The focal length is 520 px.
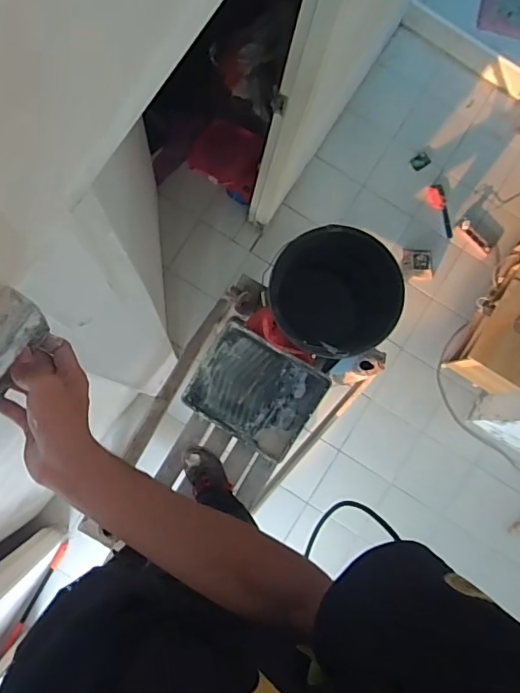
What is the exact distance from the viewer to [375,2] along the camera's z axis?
186.8cm

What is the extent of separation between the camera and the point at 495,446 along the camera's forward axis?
8.406 feet

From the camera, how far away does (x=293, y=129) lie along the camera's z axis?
5.662ft

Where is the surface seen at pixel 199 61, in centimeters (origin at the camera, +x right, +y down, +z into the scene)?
(-27.1, -120.0, 227.0)

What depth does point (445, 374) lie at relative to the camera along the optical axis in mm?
2617

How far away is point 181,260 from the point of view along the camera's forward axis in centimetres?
247.7

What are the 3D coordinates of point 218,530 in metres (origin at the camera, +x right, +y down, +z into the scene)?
(-0.038, 0.162, 0.439)

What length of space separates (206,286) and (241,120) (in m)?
0.748

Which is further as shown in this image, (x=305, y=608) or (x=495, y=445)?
(x=495, y=445)

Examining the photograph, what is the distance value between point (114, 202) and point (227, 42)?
0.971 meters

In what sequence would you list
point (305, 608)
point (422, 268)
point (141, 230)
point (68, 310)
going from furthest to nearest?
1. point (422, 268)
2. point (141, 230)
3. point (68, 310)
4. point (305, 608)

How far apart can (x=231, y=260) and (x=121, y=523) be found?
214.9 cm

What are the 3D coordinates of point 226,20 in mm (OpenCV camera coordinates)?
(-150, -1319, 2204)

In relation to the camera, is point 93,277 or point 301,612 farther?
point 93,277

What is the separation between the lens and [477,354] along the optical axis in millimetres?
2406

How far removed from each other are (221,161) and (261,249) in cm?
44.5

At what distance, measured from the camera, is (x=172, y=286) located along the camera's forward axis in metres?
2.466

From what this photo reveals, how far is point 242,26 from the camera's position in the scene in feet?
7.268

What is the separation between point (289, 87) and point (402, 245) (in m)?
1.312

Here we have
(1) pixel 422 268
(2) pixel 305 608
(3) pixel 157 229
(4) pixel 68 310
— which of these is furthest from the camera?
(1) pixel 422 268

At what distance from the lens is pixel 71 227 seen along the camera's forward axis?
0.542 meters

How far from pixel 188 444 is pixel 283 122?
42.15 inches

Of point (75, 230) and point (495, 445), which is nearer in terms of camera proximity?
point (75, 230)
